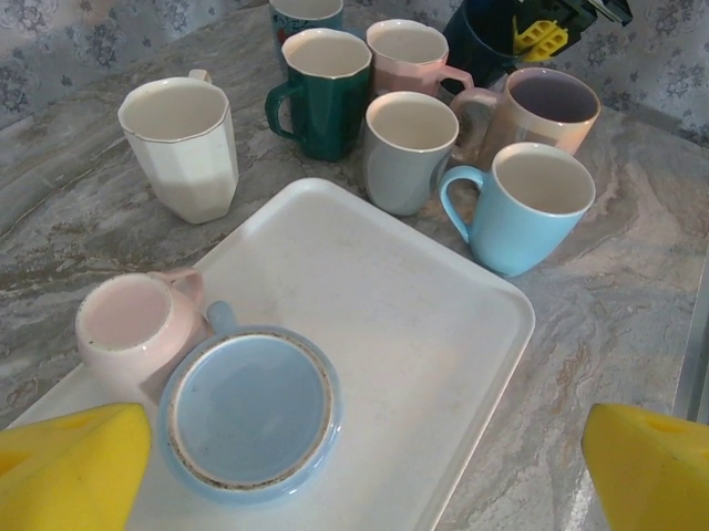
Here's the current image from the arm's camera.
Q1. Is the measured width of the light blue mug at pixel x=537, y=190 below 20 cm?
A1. Yes.

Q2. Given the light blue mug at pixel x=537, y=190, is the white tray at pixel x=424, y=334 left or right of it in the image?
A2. left

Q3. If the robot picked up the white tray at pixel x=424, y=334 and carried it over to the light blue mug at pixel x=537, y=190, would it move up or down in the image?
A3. up

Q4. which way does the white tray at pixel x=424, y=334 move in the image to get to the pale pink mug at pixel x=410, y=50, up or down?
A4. up

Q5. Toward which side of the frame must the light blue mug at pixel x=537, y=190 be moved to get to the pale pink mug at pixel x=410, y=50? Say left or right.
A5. left

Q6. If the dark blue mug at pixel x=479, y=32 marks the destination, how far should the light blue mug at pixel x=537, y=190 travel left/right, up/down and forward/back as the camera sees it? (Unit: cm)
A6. 2.6 to the left, 18.9 up, 9.0 forward

